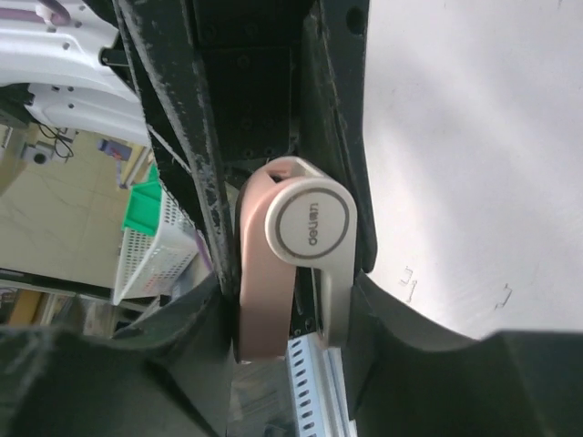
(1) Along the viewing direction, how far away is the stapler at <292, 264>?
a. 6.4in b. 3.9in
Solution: b.
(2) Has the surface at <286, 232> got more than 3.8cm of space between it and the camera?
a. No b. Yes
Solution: b.
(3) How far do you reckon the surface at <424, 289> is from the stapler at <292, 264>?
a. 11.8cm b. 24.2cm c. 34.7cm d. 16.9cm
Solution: b.
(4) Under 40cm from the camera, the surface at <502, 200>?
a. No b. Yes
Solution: b.
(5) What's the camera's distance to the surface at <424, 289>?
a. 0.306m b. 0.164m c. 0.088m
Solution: a.
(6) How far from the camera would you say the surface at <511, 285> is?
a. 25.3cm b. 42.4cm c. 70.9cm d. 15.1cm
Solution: a.
